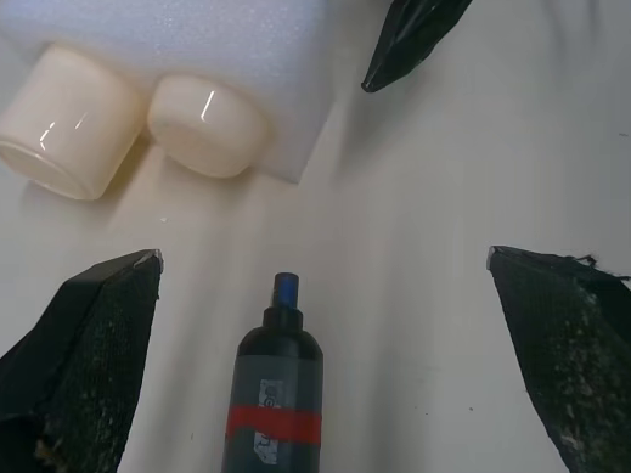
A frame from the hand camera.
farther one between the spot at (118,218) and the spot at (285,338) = The spot at (118,218).
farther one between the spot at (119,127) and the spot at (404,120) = The spot at (404,120).
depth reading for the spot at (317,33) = 184 mm.
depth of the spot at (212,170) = 207 mm.
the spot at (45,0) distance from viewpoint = 186 mm.
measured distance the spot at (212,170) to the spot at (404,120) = 106 mm.
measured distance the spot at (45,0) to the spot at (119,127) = 58 mm.
